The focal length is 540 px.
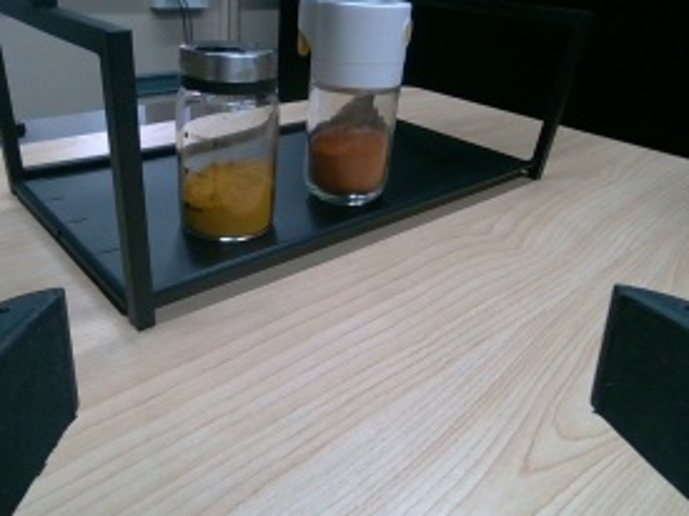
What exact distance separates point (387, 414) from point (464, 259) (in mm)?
172

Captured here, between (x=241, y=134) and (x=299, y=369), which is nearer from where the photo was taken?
(x=299, y=369)

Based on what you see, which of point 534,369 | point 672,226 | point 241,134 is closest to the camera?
point 534,369

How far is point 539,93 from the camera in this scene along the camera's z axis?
1.208 metres

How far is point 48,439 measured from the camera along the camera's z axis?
0.262 ft

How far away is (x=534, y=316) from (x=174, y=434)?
22.0 centimetres

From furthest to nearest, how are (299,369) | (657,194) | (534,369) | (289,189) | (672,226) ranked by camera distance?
(657,194)
(672,226)
(289,189)
(534,369)
(299,369)

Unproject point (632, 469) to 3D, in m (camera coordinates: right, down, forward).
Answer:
(0.118, 0.088, 0.239)

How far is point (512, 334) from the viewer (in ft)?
1.036

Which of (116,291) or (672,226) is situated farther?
(672,226)

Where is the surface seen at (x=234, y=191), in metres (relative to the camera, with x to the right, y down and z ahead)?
(-0.069, -0.041, 0.334)

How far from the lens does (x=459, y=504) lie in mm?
209

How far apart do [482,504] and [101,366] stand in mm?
173

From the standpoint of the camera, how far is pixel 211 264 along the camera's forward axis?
1.049 ft

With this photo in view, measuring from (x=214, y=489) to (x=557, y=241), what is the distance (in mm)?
334

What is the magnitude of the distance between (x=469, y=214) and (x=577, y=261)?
9.2 centimetres

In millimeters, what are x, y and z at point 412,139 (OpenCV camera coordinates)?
(68, -124, 587)

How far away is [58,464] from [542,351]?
0.797 feet

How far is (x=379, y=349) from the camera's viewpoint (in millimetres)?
285

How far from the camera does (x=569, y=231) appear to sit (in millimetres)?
457

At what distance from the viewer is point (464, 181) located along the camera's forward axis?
0.486 metres

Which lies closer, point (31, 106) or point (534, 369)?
point (534, 369)

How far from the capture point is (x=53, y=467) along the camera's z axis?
18.9 cm
